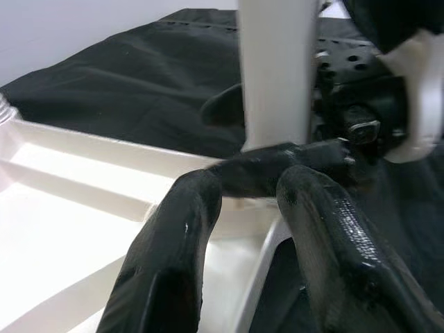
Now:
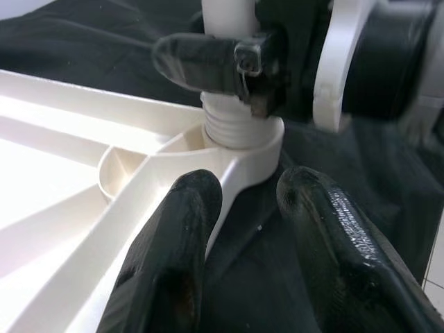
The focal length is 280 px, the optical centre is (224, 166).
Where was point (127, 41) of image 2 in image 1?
[154, 88]
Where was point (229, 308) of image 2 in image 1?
out of view
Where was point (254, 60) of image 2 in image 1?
moved
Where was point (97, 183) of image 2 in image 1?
hidden
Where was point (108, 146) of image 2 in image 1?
[150, 206]
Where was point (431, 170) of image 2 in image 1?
out of view
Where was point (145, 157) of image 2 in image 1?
hidden
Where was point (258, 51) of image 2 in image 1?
moved
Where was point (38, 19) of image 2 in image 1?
[70, 69]
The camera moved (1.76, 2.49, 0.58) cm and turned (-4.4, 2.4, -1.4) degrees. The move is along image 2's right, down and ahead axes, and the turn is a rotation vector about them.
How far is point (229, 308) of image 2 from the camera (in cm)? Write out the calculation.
In image 1: out of view, so can't triangulate
Depth ≈ 14.2 cm
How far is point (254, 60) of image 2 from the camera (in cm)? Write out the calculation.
In image 1: it moved, so can't triangulate
Depth ≈ 9.2 cm
